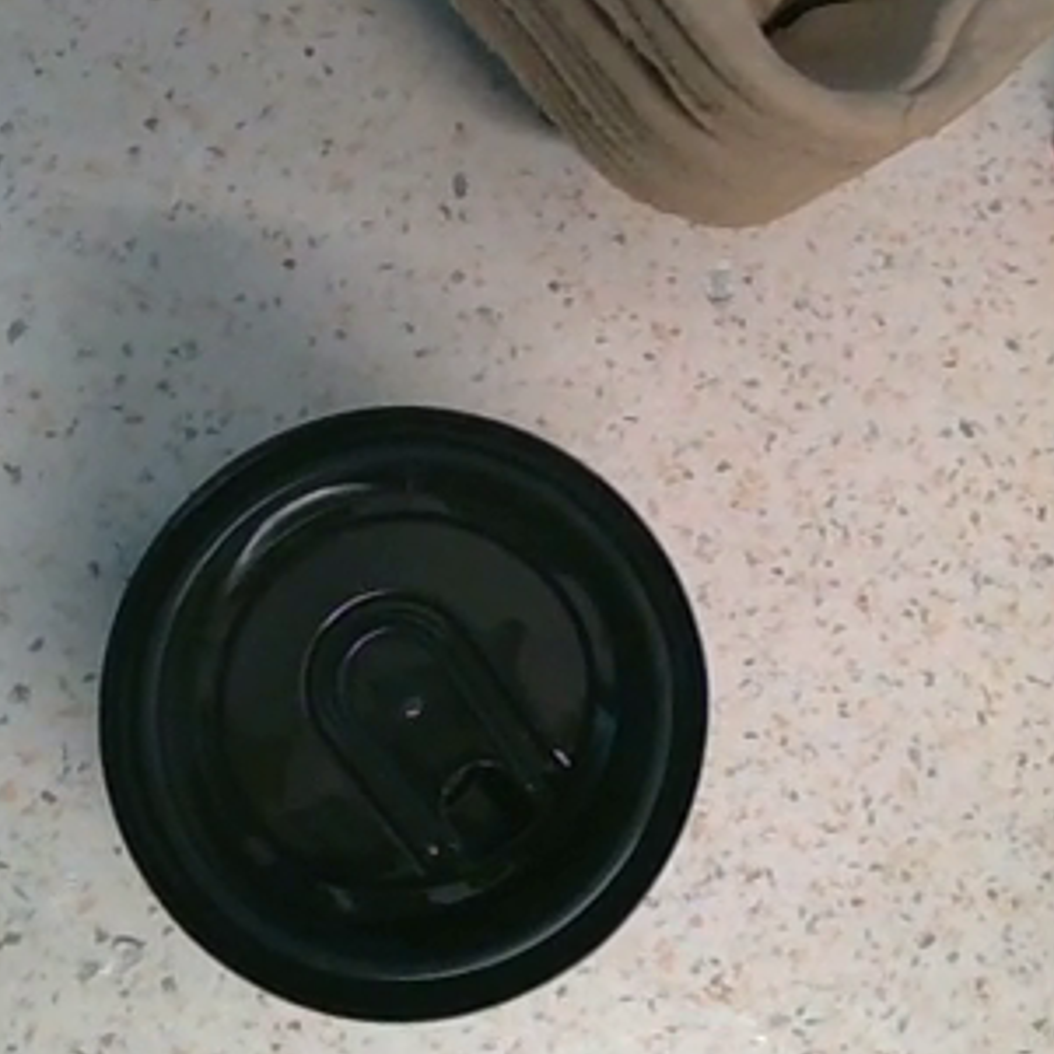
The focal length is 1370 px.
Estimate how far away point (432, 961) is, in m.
0.199
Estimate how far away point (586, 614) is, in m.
0.225
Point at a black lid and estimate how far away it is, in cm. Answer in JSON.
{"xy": [404, 670], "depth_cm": 22.2}
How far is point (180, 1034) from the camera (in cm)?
25.2
